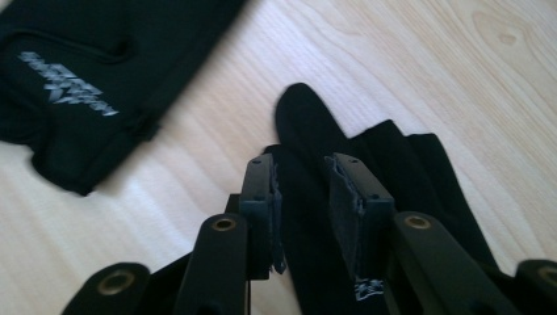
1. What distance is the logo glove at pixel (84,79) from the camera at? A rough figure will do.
14 cm
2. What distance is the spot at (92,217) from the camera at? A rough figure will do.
15 cm
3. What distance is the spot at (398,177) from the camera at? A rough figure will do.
15 cm
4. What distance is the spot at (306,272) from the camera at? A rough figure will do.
14 cm
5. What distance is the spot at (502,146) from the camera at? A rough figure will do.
16 cm
